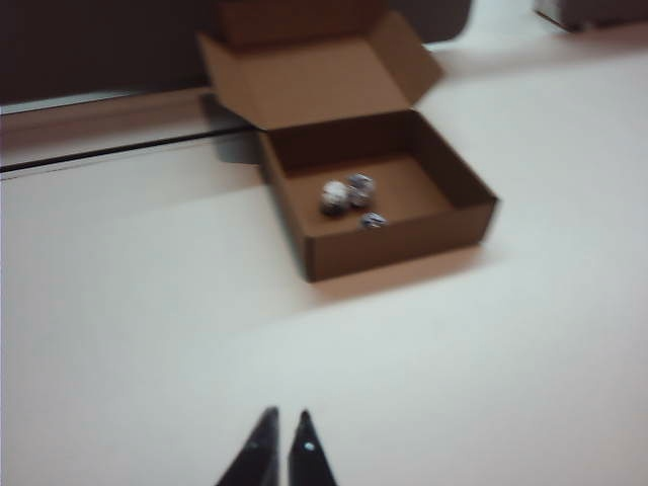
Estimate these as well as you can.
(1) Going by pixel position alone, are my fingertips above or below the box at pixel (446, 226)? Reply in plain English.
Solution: The fingertips appear below the box at pixel (446, 226) in the photo.
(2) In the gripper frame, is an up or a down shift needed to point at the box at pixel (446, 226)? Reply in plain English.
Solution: Move down.
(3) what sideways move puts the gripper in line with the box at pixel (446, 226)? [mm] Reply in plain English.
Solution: Best guess: 120 mm to the right.
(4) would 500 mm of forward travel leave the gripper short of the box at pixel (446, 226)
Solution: No.
